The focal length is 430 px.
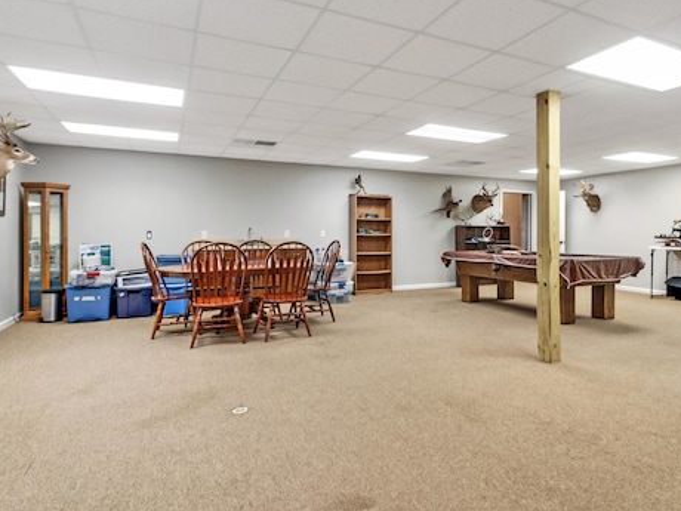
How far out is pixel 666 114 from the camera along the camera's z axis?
4169 millimetres

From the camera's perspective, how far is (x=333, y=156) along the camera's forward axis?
713cm

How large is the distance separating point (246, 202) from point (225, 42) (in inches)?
192

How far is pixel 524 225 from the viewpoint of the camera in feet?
33.4

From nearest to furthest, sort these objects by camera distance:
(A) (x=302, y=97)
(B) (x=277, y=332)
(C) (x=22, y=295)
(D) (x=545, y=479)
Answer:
(D) (x=545, y=479) → (A) (x=302, y=97) → (B) (x=277, y=332) → (C) (x=22, y=295)

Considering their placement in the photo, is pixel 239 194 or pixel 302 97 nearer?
pixel 302 97

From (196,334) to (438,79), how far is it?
10.9 feet

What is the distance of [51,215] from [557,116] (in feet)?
21.4

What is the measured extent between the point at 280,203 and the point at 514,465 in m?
6.52

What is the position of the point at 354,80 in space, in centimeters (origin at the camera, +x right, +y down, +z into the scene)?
(14, -149, 360)

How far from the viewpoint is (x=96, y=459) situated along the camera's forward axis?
2328 mm

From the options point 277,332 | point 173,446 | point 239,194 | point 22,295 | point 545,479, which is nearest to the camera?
point 545,479

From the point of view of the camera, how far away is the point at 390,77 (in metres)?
3.49

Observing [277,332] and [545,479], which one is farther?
[277,332]

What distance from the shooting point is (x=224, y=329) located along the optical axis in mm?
5274

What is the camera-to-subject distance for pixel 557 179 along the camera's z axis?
357 cm

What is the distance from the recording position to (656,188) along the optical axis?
24.8 feet

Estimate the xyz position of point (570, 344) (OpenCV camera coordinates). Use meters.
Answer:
(2.37, 0.91, 4.17)

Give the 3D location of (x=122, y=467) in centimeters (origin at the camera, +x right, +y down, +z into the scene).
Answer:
(-103, 101, 224)

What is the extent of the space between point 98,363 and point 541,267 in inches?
158

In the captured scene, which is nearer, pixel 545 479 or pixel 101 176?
pixel 545 479

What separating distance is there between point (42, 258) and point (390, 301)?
16.3 ft

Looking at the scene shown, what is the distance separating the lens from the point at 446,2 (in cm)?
229
